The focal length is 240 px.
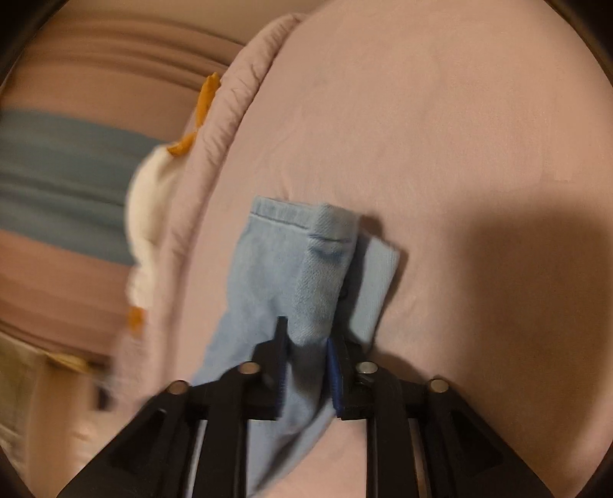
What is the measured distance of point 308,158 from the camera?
0.731 ft

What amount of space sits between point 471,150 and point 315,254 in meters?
0.106

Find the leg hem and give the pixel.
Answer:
(281, 212)

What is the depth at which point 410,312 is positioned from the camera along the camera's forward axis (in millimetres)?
113

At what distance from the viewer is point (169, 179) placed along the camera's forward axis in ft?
2.008

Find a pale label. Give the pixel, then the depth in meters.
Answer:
(374, 283), 0.117 meters

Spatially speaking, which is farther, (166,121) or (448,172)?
(166,121)

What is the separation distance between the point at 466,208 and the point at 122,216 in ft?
4.846

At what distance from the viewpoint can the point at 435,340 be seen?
3.89 inches

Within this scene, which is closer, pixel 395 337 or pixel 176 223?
pixel 395 337

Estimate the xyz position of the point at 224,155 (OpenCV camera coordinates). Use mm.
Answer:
(-194, -252, 492)

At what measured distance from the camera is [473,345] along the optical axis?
0.273ft

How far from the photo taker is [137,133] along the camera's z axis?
0.924 metres

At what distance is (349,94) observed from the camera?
19.1 centimetres

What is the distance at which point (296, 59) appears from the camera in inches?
13.55

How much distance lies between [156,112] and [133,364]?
4.719 ft

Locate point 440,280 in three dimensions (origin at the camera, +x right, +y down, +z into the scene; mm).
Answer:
(66, 9, 103)

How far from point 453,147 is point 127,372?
5.183 feet

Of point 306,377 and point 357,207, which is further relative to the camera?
point 357,207
